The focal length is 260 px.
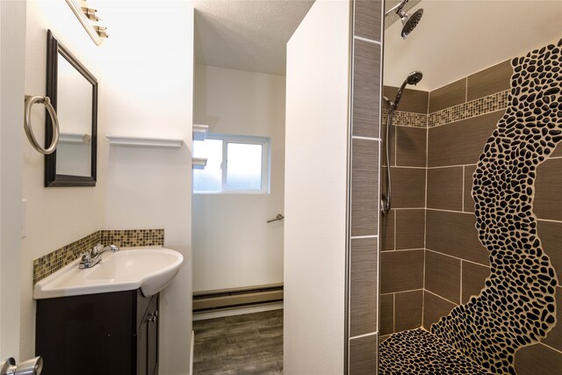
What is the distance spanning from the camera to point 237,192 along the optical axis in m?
2.90

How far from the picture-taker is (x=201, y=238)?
2.72 m

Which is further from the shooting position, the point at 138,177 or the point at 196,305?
the point at 196,305

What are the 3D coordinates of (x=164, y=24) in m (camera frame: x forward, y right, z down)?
(1.80, -0.82, -1.15)

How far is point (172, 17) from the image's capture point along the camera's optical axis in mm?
1816

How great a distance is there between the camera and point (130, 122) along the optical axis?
1.77 metres

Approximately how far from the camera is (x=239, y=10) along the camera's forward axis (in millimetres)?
1921

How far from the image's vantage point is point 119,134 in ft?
5.74

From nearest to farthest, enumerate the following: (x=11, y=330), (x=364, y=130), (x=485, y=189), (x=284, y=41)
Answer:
(x=11, y=330) < (x=364, y=130) < (x=485, y=189) < (x=284, y=41)

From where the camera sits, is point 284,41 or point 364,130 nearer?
point 364,130

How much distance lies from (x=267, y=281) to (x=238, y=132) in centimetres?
172

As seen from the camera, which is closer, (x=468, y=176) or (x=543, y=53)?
(x=543, y=53)

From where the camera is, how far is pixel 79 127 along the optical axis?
1.44m

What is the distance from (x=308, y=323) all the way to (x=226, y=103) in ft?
7.62

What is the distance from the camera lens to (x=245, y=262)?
9.39ft

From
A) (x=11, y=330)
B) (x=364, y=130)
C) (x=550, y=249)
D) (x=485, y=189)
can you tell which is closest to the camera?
(x=11, y=330)

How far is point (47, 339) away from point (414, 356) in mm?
1947

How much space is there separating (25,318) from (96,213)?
0.75 m

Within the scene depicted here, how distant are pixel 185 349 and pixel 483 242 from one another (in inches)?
82.3

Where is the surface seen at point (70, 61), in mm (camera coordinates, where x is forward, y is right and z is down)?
(1328, -1088, -654)

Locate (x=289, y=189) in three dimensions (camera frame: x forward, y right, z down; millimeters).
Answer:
(1529, 50, 10)

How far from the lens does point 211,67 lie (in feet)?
9.04

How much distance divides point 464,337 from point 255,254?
194 centimetres
